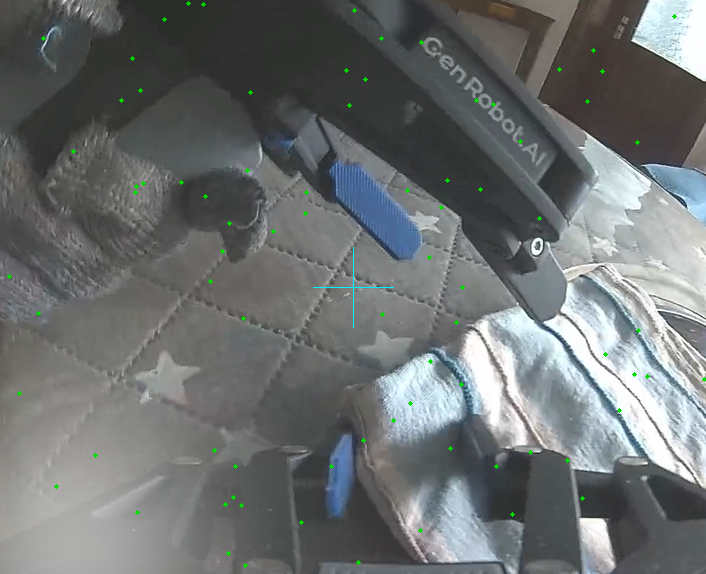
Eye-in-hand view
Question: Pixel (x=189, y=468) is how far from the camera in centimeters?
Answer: 8.7

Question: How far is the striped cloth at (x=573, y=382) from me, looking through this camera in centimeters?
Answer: 18.5

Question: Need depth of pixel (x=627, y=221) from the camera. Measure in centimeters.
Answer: 41.6

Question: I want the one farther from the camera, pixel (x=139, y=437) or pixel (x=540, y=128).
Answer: pixel (x=139, y=437)

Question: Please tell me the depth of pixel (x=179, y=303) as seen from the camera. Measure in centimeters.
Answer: 21.2

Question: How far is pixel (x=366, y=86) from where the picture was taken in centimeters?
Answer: 9.4

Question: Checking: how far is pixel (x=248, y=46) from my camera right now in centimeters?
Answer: 9.4

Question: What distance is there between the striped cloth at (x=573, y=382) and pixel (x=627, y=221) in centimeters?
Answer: 30.6

